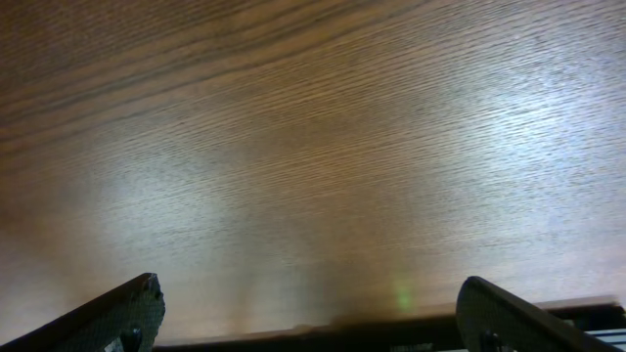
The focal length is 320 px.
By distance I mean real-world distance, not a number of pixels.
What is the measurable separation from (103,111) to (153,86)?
0.045 meters

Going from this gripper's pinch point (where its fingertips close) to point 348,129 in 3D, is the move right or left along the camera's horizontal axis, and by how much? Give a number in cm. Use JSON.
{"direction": "right", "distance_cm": 2.5}

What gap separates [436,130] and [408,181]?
4.3 centimetres

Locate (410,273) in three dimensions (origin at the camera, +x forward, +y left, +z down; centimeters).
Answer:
(29.0, -9.2, 9.0)

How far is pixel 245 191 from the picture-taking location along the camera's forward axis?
0.242 meters

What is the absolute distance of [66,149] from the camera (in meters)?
0.230

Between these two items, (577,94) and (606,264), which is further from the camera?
(606,264)

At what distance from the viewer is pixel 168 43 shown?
176mm

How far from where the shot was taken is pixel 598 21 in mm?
154

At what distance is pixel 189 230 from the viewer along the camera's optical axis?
0.905 ft

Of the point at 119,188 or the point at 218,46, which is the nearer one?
the point at 218,46

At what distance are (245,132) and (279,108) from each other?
0.030 m

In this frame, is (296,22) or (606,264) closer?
(296,22)

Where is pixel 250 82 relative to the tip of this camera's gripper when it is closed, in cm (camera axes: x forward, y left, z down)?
(9.2, 3.5, -8.9)

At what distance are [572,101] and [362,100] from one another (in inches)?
4.69

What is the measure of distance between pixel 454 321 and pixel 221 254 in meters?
0.255

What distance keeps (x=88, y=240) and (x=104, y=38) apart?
0.673 feet

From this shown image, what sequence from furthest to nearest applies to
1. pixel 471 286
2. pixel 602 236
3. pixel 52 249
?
pixel 52 249 > pixel 602 236 > pixel 471 286

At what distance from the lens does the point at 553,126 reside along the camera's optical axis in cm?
19.0

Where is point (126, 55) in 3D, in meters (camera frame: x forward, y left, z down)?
(0.182, 0.106, -0.069)

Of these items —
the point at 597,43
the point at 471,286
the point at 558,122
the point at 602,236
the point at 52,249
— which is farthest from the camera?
the point at 52,249

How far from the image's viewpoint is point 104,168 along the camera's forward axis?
0.239 meters

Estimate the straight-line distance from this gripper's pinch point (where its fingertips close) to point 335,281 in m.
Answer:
0.225

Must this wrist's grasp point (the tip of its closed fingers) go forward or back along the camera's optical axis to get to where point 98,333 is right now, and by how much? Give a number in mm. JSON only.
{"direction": "back", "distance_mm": 28}

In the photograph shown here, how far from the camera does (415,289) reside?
307 mm

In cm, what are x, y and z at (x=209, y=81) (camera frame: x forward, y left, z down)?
(18.8, 6.0, -5.6)

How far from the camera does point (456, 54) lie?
0.168 metres
